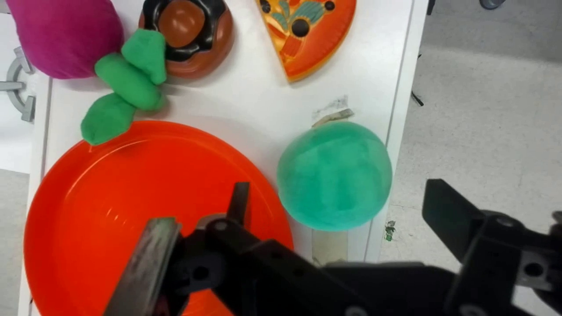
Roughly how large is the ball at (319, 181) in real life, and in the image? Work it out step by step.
Actual span ~ 6.5 cm
Edges: (279, 195), (389, 159)
Span in the image = sqrt((389 - 279)**2 + (195 - 159)**2) = 116 px
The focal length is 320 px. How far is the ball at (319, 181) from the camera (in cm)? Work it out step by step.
Depth = focal length * actual span / span in the image = 320 * 6.5 / 116 = 17.9 cm
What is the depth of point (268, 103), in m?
0.224
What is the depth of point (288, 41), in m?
0.204
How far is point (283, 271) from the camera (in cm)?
8.5
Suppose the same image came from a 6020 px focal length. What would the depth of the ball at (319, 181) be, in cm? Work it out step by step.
Depth = focal length * actual span / span in the image = 6020 * 6.5 / 116 = 337.3 cm
